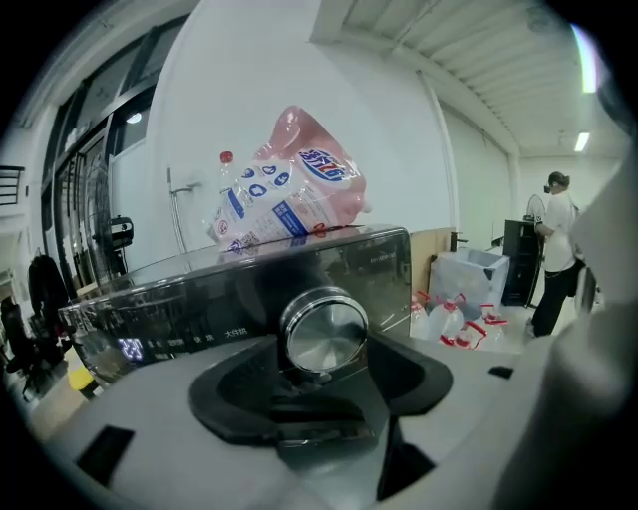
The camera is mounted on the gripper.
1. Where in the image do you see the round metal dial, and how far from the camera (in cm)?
(324, 332), 9 centimeters
